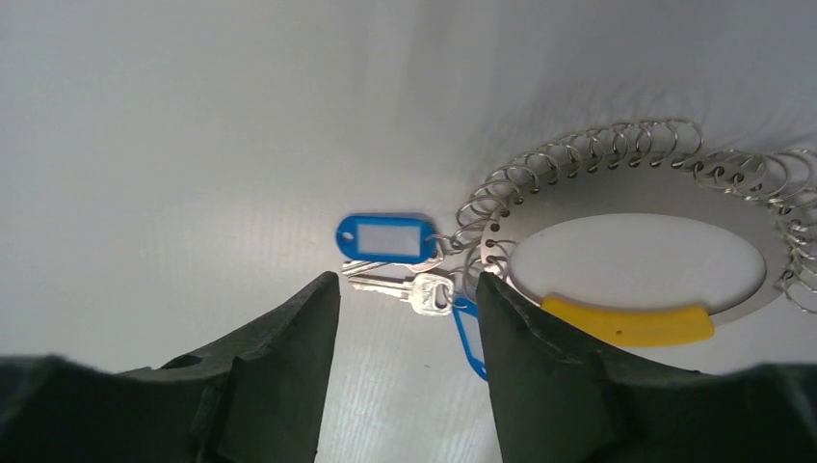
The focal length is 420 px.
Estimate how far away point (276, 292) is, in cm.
22.2
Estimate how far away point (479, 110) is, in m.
0.171
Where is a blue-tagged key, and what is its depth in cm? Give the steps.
Location: (379, 238)
Edges: (336, 237), (434, 241)
Size in the image = sqrt((434 - 336)^2 + (241 - 237)^2) = 98 px
Physical size ≈ 4.8 cm
Distance = focal length * physical size / size in the image = 420 * 4.8 / 98 = 20.6 cm
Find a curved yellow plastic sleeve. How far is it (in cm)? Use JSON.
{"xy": [682, 325], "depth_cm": 19.1}
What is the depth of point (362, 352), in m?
0.229
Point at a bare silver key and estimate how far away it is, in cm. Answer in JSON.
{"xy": [415, 289], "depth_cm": 20.7}
